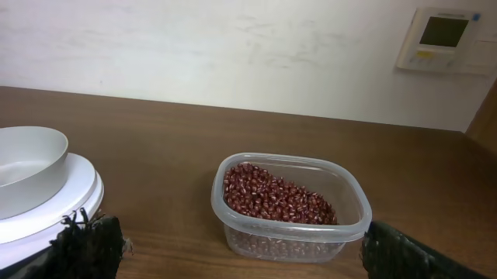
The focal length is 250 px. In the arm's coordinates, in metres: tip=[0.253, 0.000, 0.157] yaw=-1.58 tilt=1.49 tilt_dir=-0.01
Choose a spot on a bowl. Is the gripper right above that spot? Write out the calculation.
Bowl: pixel (33, 146)
Where the gripper would land: below the image
Offset right in the image ≈ -0.253 m
Offset up in the image ≈ 0.191 m
Image right, in the arm's axes = (cos(yaw), sin(yaw)) = (cos(-1.58), sin(-1.58)) = (-0.009, -1.000)
Image up, in the arm's axes = (-sin(yaw), cos(yaw)) = (1.000, -0.009)
Move = offset right × image right + offset up × image up = -0.253 × (-0.009, -1.000) + 0.191 × (1.000, -0.009) = (0.193, 0.251) m
New position = tip + move = (0.253, 0.000) + (0.193, 0.251) = (0.446, 0.251) m
Distance to move = √(0.193² + 0.251²) = 0.317 m
Lined up (within 0.02 m)? 0.317 ≥ 0.02, so no
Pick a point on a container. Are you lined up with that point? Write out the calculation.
Container: pixel (266, 239)
Where the gripper would land: below the image
Offset right in the image ≈ 0.029 m
Offset up in the image ≈ 0.099 m
Image right, in the arm's axes = (cos(yaw), sin(yaw)) = (cos(-1.58), sin(-1.58)) = (-0.009, -1.000)
Image up, in the arm's axes = (-sin(yaw), cos(yaw)) = (1.000, -0.009)
Move = offset right × image right + offset up × image up = 0.029 × (-0.009, -1.000) + 0.099 × (1.000, -0.009) = (0.099, -0.030) m
New position = tip + move = (0.253, 0.000) + (0.099, -0.030) = (0.352, -0.030) m
Distance to move = √(0.099² + (-0.030)²) = 0.103 m
Lined up (within 0.02 m)? 0.103 ≥ 0.02, so no
